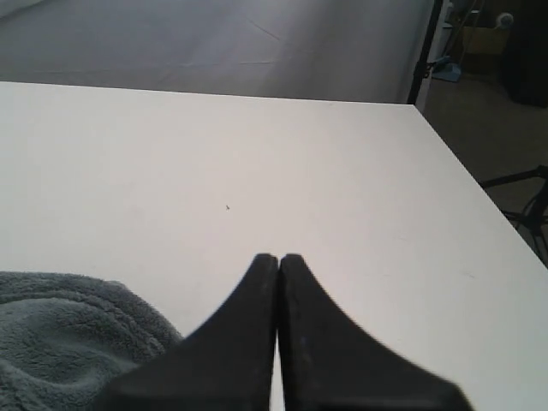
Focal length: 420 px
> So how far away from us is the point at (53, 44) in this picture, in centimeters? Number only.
103.6
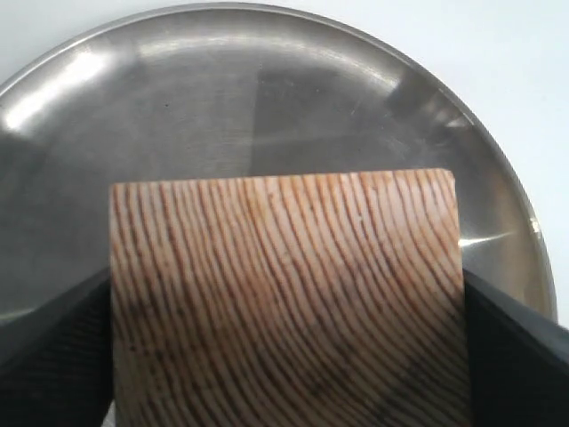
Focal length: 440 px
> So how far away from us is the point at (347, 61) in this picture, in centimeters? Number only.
21.7
